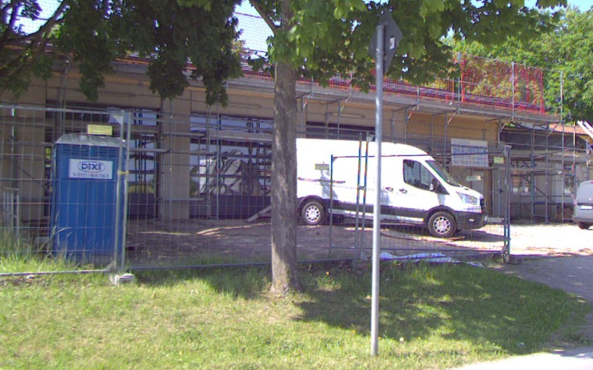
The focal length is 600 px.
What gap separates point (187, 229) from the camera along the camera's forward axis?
17.2 metres

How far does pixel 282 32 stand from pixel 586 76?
128 ft

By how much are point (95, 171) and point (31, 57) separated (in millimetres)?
3792

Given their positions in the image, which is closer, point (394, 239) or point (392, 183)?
point (394, 239)

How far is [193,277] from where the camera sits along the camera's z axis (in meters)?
7.18

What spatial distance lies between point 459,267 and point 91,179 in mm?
6310

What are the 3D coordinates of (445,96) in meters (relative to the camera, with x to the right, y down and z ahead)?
(5.68, -3.25, 22.52)

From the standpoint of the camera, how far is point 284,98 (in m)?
7.04

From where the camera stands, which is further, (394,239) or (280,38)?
(394,239)

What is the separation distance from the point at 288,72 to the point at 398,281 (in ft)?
9.87

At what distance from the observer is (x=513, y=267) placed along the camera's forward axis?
31.8ft

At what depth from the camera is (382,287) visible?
7498mm

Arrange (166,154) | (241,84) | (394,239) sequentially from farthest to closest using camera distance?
(241,84) > (166,154) > (394,239)

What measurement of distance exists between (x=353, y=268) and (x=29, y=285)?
419 cm

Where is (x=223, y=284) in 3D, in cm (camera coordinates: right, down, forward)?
(-83, 111, 690)

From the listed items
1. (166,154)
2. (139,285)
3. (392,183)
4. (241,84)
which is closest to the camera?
(139,285)

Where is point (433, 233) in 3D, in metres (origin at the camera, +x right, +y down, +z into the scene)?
(3.63, 1.23, 15.67)

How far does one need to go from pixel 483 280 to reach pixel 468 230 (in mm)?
9087

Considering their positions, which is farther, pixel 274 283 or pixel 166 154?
pixel 166 154

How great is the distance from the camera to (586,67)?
39963 millimetres

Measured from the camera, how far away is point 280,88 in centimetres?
703

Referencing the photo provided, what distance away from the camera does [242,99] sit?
21.1 meters

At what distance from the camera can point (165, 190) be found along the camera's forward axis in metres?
19.8
